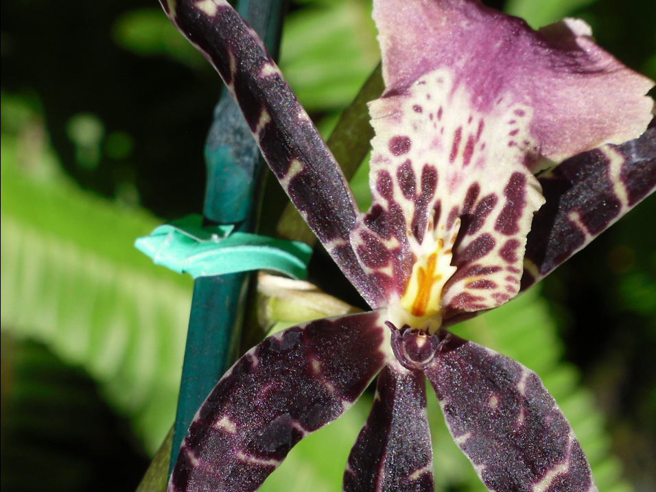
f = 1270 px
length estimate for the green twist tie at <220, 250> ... 0.03 m.
